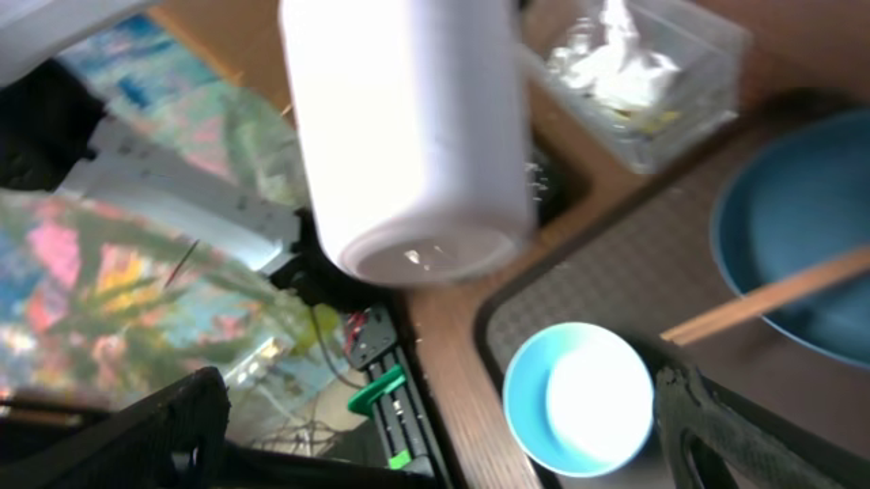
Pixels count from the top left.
The left/right displacement of the light blue cup at column 578, row 394 relative to the tool tip is 13.1 cm to the right.
The camera sees the light blue cup at column 578, row 394 at a depth of 39.6 cm.
